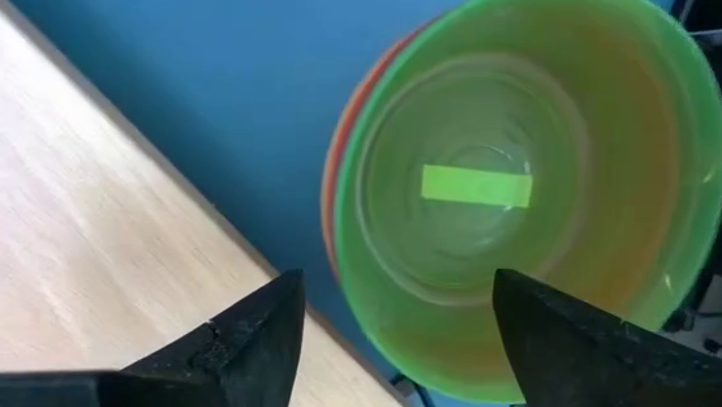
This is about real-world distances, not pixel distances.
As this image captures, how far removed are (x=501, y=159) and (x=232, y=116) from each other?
0.323ft

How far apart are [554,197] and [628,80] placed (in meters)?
0.045

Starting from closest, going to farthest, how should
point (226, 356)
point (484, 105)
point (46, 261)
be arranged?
point (226, 356) → point (46, 261) → point (484, 105)

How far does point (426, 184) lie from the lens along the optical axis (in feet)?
0.485

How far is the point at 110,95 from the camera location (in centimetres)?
14.2

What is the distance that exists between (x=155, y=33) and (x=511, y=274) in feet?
0.449

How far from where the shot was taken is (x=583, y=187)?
143 millimetres

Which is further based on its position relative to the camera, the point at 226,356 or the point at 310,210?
the point at 310,210

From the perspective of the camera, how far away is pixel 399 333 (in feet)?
0.400

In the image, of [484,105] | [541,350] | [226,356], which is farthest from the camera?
[484,105]

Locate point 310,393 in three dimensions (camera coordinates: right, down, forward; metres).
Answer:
(-0.016, 0.060, 0.132)

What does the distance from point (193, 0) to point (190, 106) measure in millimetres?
35

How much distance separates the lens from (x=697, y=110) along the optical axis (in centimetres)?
11.3

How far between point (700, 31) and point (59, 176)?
0.238 m

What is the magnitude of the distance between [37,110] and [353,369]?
0.111m

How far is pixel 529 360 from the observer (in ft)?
0.285

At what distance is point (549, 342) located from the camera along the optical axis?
0.080 metres

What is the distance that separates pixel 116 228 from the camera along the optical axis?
0.109 m

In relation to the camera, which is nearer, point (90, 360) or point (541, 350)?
point (541, 350)

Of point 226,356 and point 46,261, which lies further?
point 46,261

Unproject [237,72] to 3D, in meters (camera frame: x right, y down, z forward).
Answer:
(-0.044, -0.047, 0.154)

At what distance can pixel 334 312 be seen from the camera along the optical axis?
0.591 feet

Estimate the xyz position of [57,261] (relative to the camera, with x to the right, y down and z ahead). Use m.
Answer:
(-0.078, 0.015, 0.107)
